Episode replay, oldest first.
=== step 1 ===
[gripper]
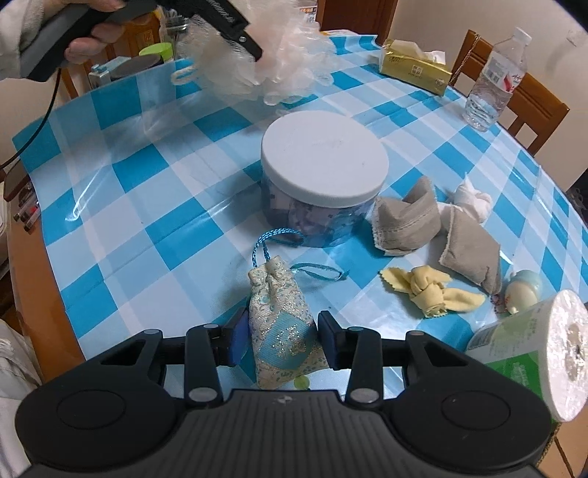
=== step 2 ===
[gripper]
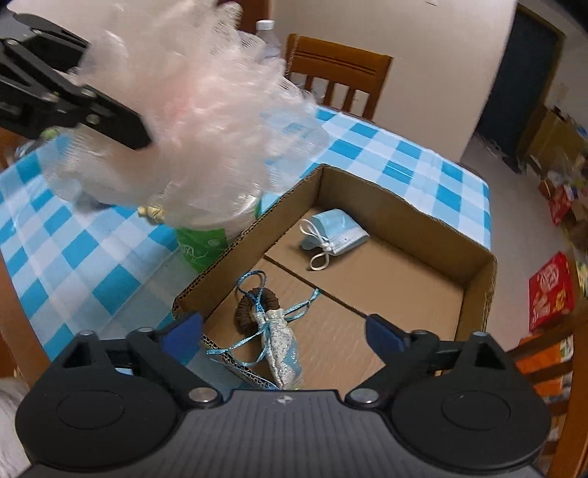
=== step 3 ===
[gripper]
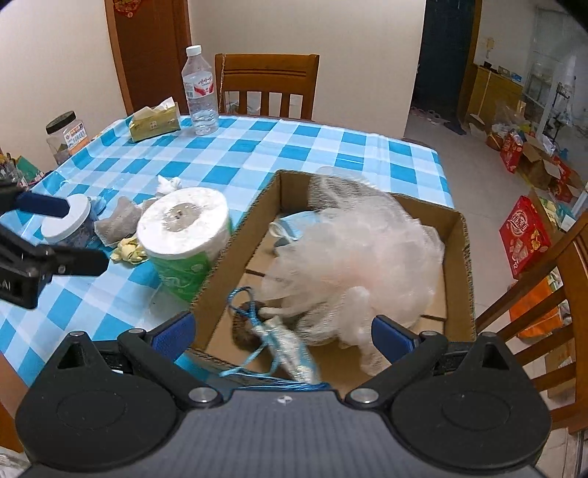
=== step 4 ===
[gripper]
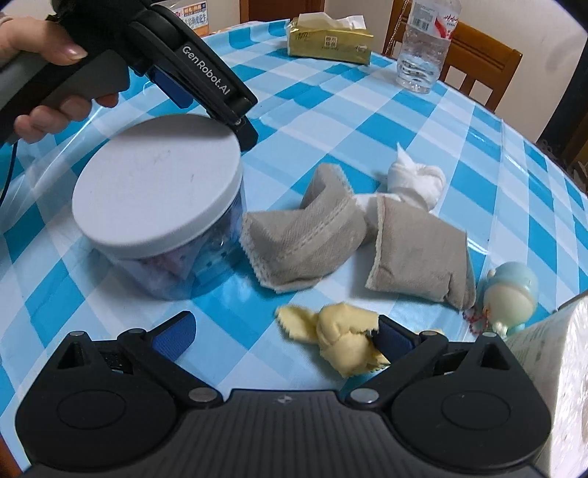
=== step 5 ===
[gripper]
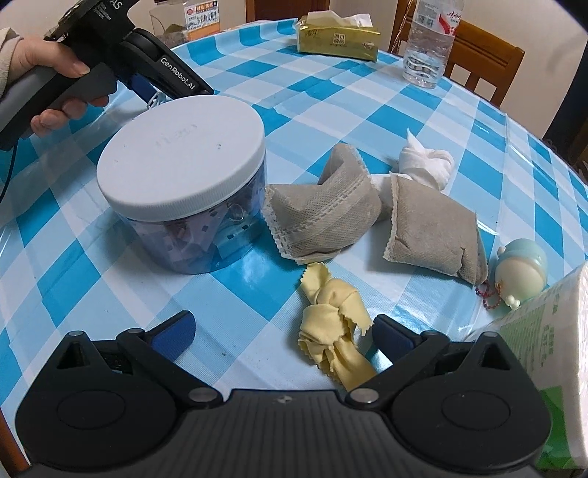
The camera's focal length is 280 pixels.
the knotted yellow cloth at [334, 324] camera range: 131 mm.
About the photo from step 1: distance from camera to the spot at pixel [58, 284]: 186 mm.
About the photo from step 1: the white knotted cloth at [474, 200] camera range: 228 mm.
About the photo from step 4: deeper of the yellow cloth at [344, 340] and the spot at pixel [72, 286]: The spot at pixel [72, 286].
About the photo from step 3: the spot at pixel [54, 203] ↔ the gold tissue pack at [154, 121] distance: 492 mm.
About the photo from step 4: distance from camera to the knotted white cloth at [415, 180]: 174 mm.
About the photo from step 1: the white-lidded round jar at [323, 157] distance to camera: 180 mm.
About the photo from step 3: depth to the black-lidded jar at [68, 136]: 468 mm.
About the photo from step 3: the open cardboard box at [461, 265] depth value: 257 mm.
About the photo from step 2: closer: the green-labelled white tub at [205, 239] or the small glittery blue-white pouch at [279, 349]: The small glittery blue-white pouch.
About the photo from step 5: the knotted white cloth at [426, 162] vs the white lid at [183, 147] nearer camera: The white lid.
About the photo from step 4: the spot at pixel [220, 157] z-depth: 123 mm.
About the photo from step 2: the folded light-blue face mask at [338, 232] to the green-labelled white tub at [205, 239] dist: 138 mm.
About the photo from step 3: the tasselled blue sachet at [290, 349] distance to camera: 211 mm.
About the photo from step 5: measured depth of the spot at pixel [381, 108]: 268 mm.
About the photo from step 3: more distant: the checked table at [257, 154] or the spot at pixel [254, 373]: The checked table at [257, 154].
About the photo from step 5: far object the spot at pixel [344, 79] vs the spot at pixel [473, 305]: The spot at pixel [344, 79].
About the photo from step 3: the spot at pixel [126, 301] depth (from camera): 298 mm.
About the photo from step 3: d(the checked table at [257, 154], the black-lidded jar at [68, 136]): 493 mm.
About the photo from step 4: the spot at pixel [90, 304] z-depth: 150 mm.
